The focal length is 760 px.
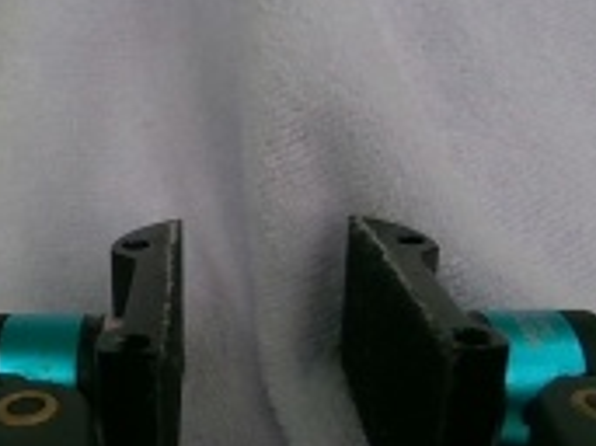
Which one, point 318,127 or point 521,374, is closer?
point 521,374

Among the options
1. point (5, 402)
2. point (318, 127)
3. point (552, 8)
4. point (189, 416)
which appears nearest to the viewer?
point (5, 402)

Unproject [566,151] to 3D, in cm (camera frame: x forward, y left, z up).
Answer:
(14.0, -4.6, 1.2)

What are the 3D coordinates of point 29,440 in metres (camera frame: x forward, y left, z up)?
(0.062, 0.023, -0.019)

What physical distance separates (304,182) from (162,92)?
4.3 cm

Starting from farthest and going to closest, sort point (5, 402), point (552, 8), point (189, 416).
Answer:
point (552, 8)
point (189, 416)
point (5, 402)

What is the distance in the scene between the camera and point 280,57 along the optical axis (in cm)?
12.8

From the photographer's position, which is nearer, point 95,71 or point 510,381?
point 510,381

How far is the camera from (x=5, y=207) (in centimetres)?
12.6

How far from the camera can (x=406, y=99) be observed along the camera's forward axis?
140mm

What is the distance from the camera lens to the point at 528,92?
0.480ft

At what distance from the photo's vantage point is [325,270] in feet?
0.352

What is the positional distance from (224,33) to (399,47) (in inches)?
1.32

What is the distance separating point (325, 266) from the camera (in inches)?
4.23

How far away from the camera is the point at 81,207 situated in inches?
4.85

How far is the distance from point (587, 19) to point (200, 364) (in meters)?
0.104

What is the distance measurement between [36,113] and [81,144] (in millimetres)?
12

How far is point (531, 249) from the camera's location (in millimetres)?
130

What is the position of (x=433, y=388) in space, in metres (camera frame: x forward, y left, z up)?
(0.077, -0.013, -0.016)

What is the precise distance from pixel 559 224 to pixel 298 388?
6.0 centimetres

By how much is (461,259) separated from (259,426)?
3.8cm

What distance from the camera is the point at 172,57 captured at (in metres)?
0.145

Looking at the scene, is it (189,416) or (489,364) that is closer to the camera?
(489,364)
